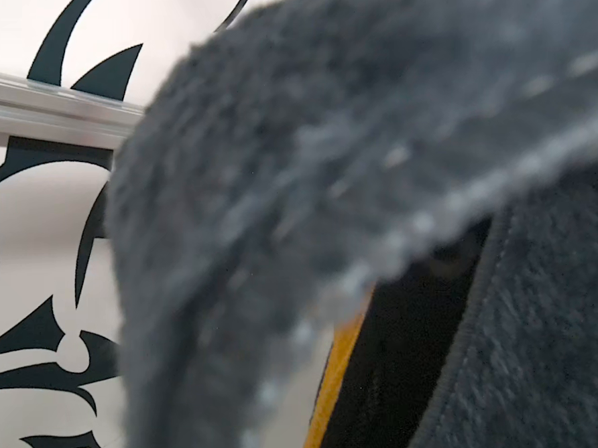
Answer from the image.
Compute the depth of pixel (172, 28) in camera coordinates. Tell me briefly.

36.5 cm, roughly.

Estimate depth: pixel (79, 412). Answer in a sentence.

The camera is 45.4 cm from pixel (79, 412).

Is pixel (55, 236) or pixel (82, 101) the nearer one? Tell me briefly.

Pixel (82, 101), by the look of it.

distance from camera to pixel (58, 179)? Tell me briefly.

33.3 cm or so.

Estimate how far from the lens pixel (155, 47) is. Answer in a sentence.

It's 36.0 cm away.

